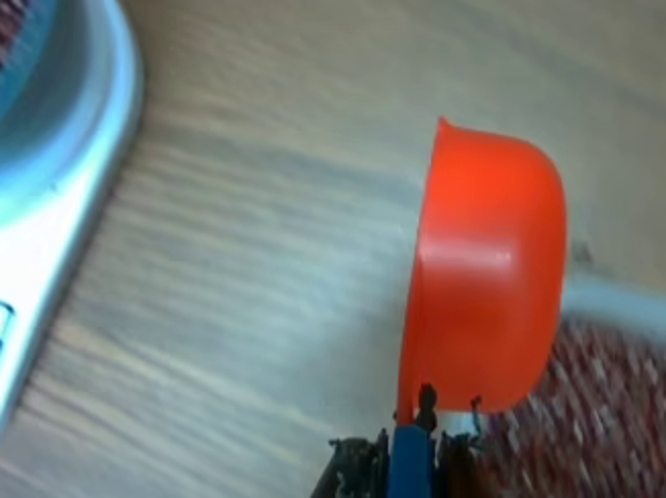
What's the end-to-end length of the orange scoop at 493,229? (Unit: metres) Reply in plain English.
In the real world, the longest dimension of the orange scoop at 493,229 is about 0.054 metres.
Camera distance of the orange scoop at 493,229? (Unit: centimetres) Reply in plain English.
The estimated depth of the orange scoop at 493,229 from the camera is 12.1 centimetres.
